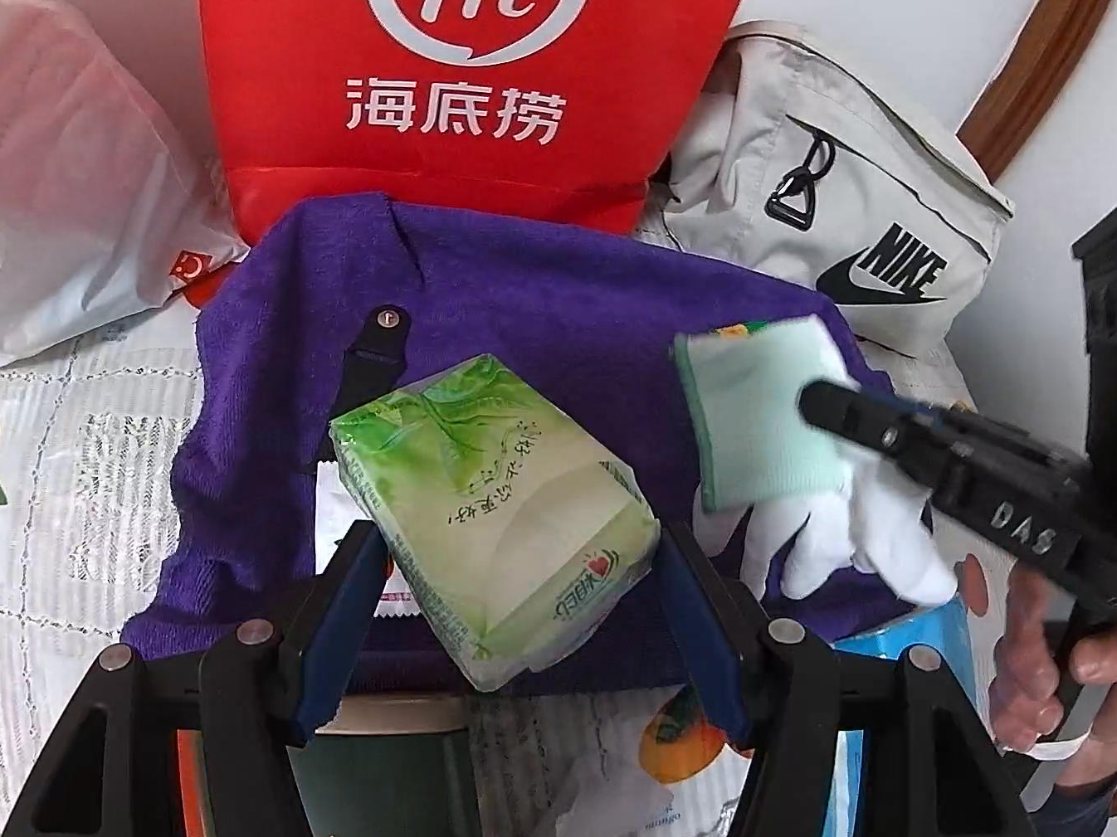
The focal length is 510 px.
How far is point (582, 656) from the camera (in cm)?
17.8
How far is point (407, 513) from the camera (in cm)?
10.7
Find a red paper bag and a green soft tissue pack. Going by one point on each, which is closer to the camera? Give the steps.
Red paper bag: at (493, 19), depth ≈ 15.8 cm
Green soft tissue pack: at (516, 528), depth ≈ 10.3 cm
Comparison: 10.3 < 15.8
Answer: green soft tissue pack
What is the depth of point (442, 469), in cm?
11.3
